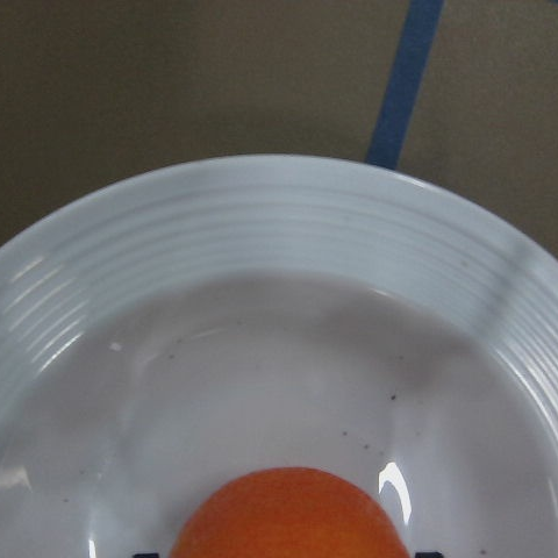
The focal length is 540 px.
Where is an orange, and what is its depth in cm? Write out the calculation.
Location: (291, 512)
Edges: (195, 512), (384, 512)
Apparent size = 384 - 195 = 189 px
Real size ≈ 5.0 cm
Distance = focal length · real size / apparent size = 540 · 5.0 / 189 = 14.3 cm
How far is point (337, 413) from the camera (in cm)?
16.0
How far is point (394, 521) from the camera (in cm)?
16.3
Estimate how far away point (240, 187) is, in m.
0.131
